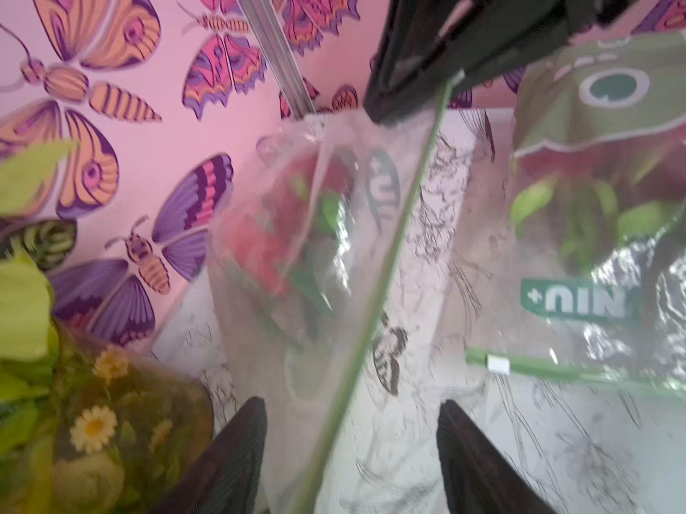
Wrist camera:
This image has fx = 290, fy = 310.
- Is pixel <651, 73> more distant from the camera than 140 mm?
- Yep
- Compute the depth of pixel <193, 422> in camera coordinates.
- About 29.3 cm
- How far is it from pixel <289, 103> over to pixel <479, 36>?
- About 55.8 cm
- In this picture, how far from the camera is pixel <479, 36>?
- About 9.9 cm
